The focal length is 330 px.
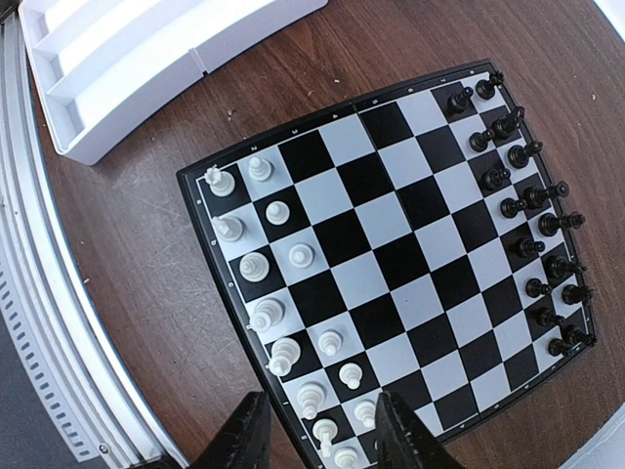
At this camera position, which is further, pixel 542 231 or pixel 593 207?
pixel 593 207

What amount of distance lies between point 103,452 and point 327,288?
267mm

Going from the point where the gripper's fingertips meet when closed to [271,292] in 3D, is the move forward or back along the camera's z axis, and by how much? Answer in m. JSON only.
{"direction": "forward", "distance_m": 0.130}

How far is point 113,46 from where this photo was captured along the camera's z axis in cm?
22.9

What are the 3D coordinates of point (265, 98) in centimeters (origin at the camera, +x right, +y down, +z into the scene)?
(-4.2, -10.8, 25.0)

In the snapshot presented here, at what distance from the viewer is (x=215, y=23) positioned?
252mm

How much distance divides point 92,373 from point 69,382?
3.3cm

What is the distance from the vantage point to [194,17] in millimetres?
253

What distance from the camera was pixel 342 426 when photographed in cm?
21.6

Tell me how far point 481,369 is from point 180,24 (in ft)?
1.302

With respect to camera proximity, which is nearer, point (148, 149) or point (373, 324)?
point (373, 324)

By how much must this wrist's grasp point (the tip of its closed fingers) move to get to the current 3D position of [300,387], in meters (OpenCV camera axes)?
(-0.014, 0.055, 0.125)

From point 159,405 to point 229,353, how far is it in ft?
0.275

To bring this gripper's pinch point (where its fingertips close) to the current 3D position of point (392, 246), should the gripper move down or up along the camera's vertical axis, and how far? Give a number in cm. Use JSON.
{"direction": "up", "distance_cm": 4.5}

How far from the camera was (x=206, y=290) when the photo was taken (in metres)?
0.238

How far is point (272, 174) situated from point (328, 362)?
13.7 cm

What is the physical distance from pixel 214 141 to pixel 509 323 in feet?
0.895

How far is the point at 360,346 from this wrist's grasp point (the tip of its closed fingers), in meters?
0.133

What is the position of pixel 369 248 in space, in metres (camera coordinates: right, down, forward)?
(0.036, 0.011, 0.225)

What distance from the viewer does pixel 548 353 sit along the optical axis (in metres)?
0.221

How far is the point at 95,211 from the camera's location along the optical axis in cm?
24.2

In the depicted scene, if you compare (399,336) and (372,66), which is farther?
(372,66)

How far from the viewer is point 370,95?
23.6cm

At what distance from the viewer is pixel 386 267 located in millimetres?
224

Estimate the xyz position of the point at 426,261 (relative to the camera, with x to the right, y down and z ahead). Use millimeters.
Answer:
(77, 20, 225)
